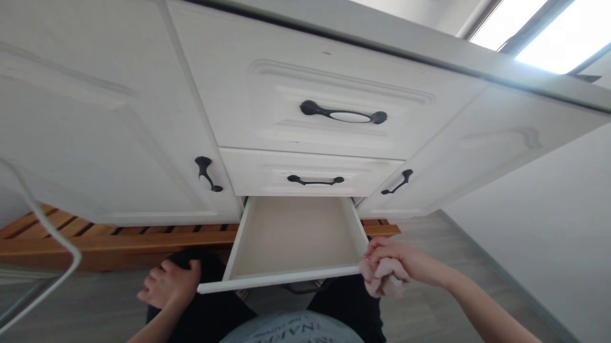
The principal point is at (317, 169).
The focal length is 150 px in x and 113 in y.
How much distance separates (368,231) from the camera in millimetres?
665

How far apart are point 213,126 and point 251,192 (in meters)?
0.243

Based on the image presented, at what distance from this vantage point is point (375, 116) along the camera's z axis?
0.225 metres

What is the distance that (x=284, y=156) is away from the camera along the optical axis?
0.294 meters

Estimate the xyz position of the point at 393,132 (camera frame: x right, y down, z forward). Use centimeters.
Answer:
(14.0, -9.1, 27.5)

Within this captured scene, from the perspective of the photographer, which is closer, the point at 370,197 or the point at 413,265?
the point at 413,265

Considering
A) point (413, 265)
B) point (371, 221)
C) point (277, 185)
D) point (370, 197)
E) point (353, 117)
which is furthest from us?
point (371, 221)

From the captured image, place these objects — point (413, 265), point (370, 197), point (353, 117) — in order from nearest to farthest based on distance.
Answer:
point (353, 117), point (413, 265), point (370, 197)

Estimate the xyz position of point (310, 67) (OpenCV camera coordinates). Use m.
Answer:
(-0.009, -0.157, 0.172)

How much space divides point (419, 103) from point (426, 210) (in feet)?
2.321

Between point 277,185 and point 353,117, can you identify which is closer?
point 353,117

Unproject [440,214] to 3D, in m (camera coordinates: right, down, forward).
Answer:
(1.059, 0.518, 1.279)

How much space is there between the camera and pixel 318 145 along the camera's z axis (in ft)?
0.909

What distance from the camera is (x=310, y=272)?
0.307 meters

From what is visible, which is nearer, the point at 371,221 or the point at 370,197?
the point at 370,197

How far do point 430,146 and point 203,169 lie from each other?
1.540 ft

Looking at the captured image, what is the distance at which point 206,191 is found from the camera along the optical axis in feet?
1.179

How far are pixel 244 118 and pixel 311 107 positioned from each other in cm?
10.2

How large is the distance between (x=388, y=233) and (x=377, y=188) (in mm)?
417

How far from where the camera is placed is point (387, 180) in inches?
16.32

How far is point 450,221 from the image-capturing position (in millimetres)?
1281

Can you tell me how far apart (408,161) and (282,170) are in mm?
297

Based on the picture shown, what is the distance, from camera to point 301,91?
0.640ft
